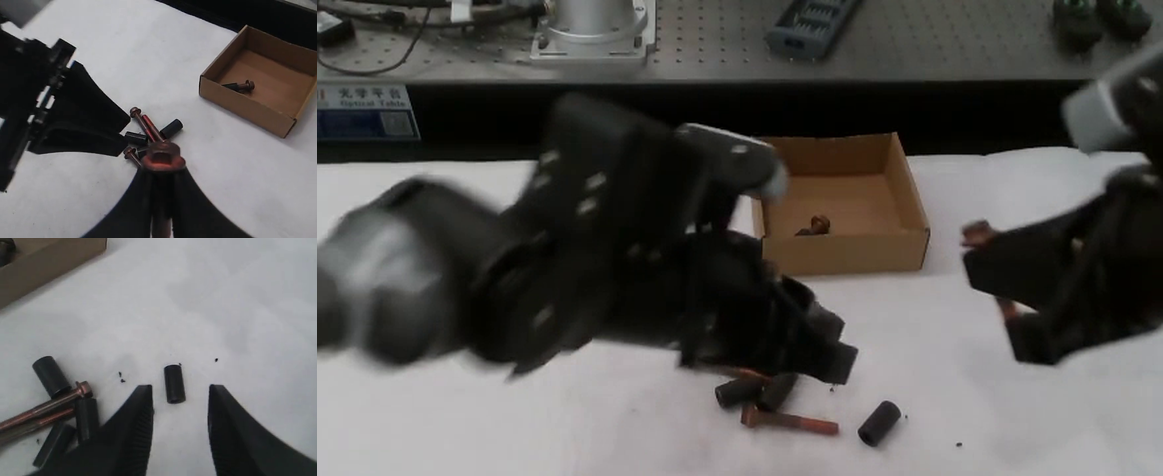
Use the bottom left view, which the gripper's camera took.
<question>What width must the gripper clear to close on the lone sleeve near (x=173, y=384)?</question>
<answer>0.017 m</answer>
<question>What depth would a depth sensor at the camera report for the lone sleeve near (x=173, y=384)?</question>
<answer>0.253 m</answer>
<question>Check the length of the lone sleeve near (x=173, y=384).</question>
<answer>0.036 m</answer>
